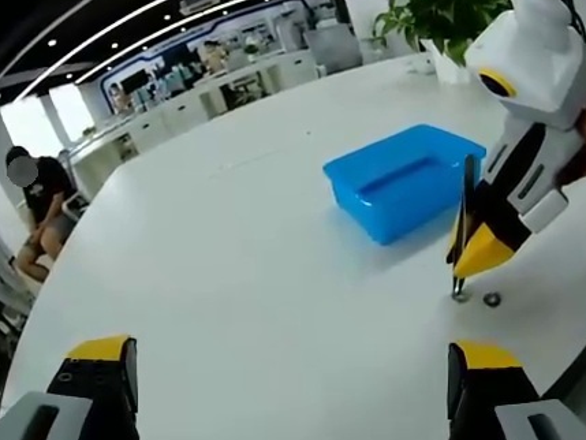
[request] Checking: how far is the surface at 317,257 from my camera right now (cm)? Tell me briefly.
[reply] Looking through the camera, the surface at 317,257 is about 30.7 cm away.
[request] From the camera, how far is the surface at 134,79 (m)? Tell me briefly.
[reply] The surface at 134,79 appears at a camera distance of 3.982 m.
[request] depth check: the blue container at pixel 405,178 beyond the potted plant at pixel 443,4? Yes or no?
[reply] No.
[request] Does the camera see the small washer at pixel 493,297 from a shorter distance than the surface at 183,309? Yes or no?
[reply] Yes.
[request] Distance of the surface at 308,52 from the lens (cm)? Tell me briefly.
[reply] From where the picture was taken, the surface at 308,52 is about 230.7 cm away.
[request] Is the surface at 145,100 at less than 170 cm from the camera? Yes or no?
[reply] No.
